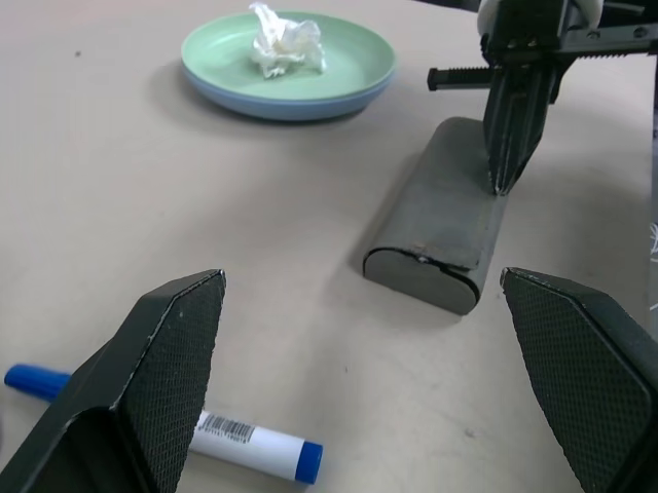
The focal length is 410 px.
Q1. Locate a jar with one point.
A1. not in the image

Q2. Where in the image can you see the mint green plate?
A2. (338, 58)

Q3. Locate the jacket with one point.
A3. not in frame

